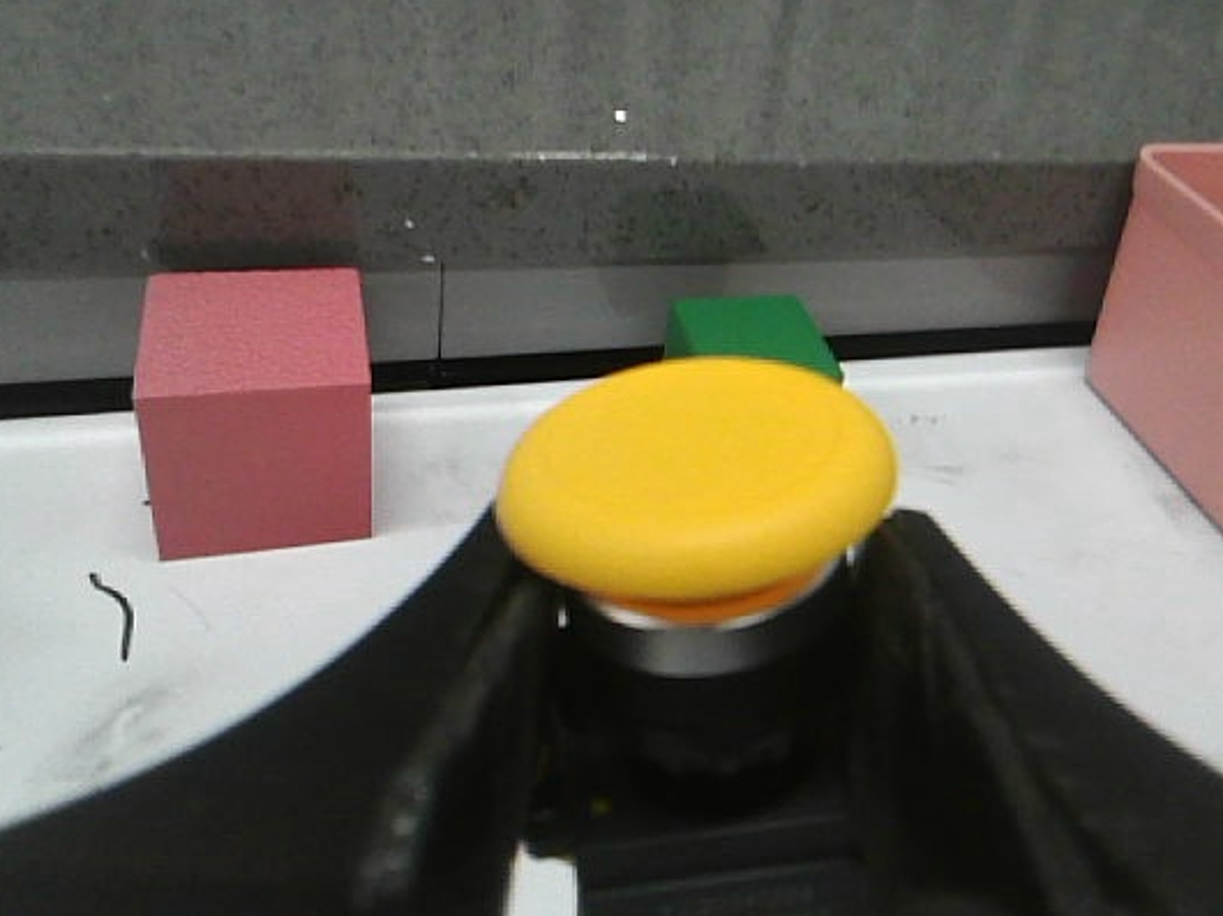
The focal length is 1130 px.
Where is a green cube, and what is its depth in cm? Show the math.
Location: (771, 328)
Endpoints: (671, 317), (823, 340)
Apparent size = √((823 − 671)² + (340 − 317)²) = 154 px
Actual size ≈ 5.3 cm
Distance = focal length × actual size / apparent size = 1130 × 5.3 / 154 = 38.9 cm
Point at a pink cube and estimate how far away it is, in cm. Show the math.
Location: (252, 358)
Endpoints: (246, 272), (259, 547)
Apparent size = √((259 − 246)² + (547 − 272)²) = 275 px
Actual size ≈ 8.3 cm
Distance = focal length × actual size / apparent size = 1130 × 8.3 / 275 = 34.1 cm
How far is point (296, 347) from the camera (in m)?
0.324
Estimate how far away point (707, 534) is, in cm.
9.6
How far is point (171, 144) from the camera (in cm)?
34.0
